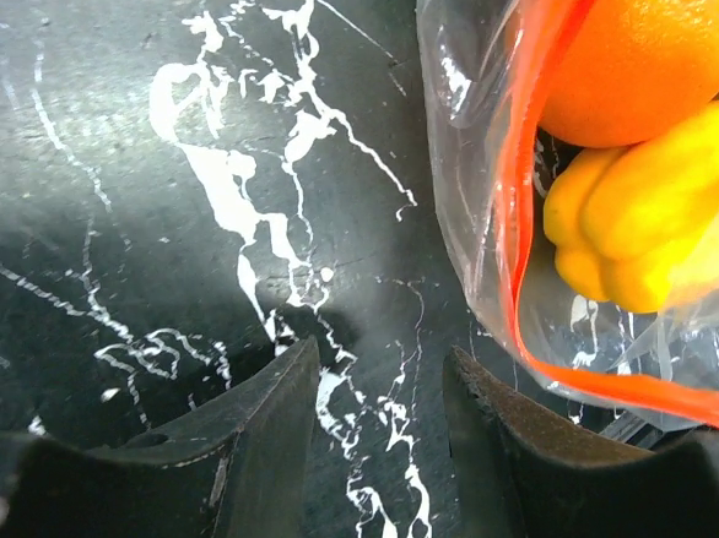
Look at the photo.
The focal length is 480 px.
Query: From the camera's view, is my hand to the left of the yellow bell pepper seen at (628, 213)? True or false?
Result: true
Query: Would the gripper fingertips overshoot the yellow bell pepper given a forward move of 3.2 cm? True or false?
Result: false
